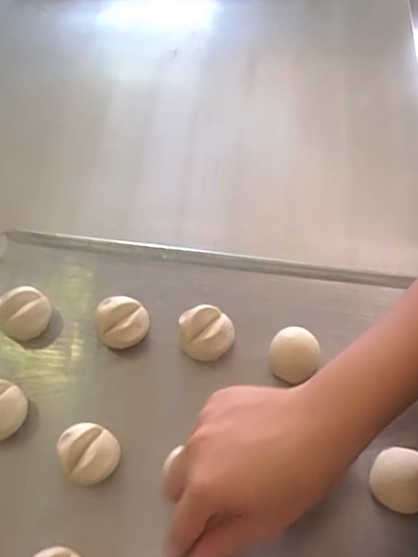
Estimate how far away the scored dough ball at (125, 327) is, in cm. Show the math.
Edge pixels: (94, 322), (150, 322)
True span: about 4.7 cm
Apparent span = 150 - 94 = 56 px
Focal length: about 540 px
Distance from the camera = focal length * true span / apparent span = 540 * 4.7 / 56 = 45.3 cm
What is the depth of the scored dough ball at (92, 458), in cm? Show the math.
Edge pixels: (57, 453), (120, 453)
True span: about 4.7 cm
Apparent span = 120 - 57 = 63 px
Distance from the camera = focal length * true span / apparent span = 540 * 4.7 / 63 = 40.3 cm
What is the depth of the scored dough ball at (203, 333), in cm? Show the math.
Edge pixels: (206, 304), (206, 362)
True span: about 4.9 cm
Apparent span = 362 - 304 = 58 px
Distance from the camera = focal length * true span / apparent span = 540 * 4.9 / 58 = 45.6 cm
